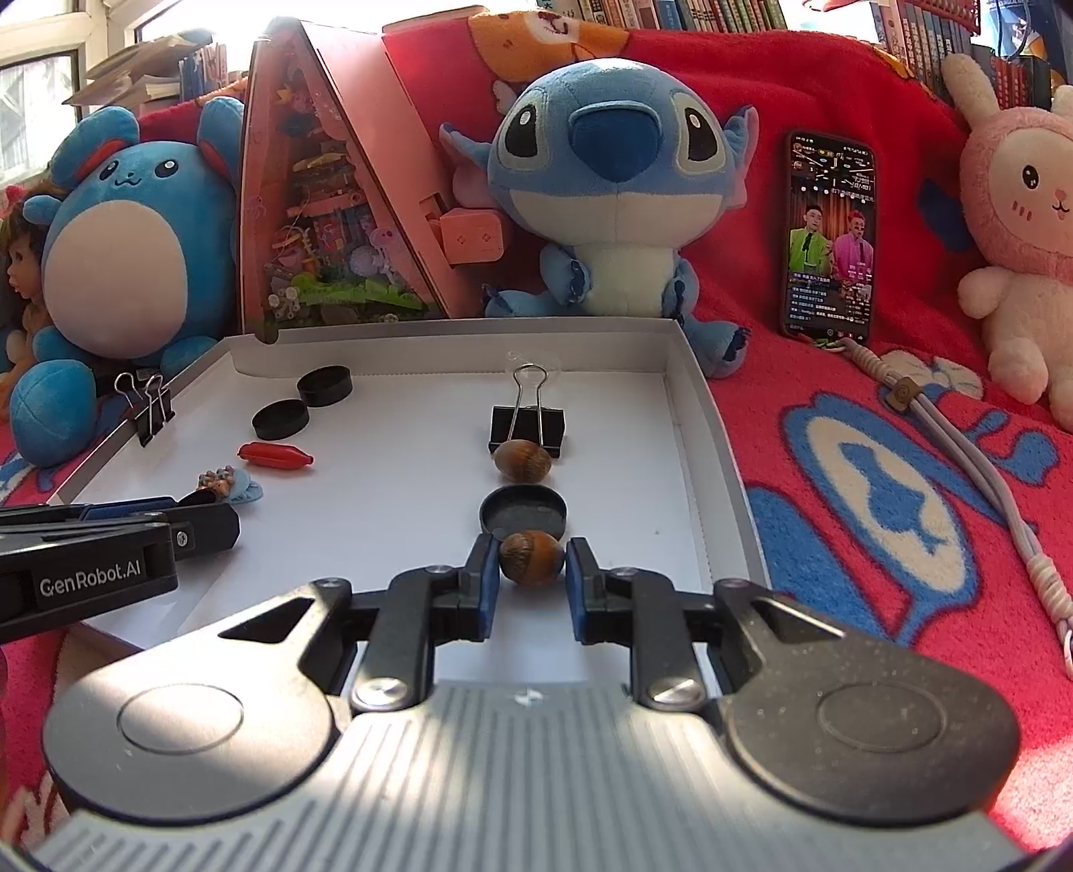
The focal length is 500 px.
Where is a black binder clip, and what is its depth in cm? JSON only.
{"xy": [527, 424], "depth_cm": 22.7}
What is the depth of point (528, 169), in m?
0.248
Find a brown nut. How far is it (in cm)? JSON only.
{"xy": [532, 559], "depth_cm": 16.1}
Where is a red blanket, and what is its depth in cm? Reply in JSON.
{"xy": [872, 470], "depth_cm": 20.0}
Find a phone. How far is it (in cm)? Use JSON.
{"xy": [830, 235], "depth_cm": 30.5}
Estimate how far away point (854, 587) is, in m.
0.152
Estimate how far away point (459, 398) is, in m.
0.270
